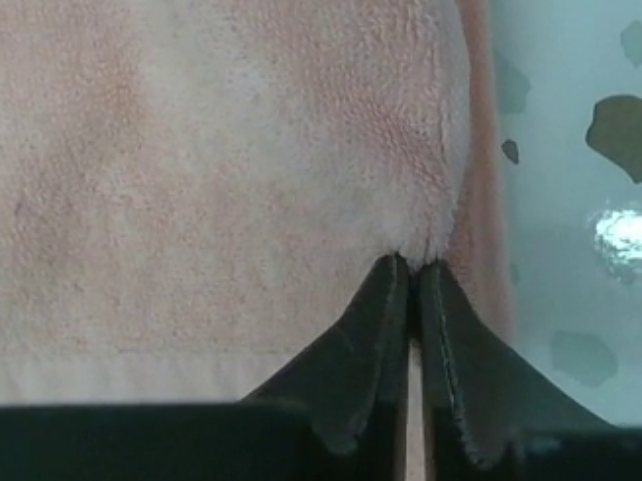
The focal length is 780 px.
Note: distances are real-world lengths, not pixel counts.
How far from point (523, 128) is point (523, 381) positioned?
3.02 inches

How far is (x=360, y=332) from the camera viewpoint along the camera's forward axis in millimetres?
104

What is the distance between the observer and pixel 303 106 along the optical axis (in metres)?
0.142

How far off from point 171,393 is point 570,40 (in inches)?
4.47

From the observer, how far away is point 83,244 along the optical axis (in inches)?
6.71

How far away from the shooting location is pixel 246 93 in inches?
5.75

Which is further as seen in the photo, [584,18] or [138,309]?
[138,309]

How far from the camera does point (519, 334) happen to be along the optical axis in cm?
16.6

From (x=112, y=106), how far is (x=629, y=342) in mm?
118

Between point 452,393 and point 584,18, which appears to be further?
point 584,18

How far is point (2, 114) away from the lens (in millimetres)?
164

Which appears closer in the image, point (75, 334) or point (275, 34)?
point (275, 34)

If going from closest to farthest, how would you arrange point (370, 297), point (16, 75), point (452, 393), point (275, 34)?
point (452, 393), point (370, 297), point (275, 34), point (16, 75)

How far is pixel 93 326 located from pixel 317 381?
0.100 m

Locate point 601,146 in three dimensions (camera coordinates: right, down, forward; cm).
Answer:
(5.6, -1.9, 14.8)

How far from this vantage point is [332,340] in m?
0.102

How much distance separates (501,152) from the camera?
15.3 centimetres

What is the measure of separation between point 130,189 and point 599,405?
111 mm

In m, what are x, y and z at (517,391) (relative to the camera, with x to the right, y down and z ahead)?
(0.021, 0.016, 0.083)

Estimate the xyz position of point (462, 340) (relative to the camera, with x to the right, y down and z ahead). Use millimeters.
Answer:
(18, 13, 100)

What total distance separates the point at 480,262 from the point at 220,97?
0.062 m

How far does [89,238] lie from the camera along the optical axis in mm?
170

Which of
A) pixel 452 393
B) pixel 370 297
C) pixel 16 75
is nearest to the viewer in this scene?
pixel 452 393
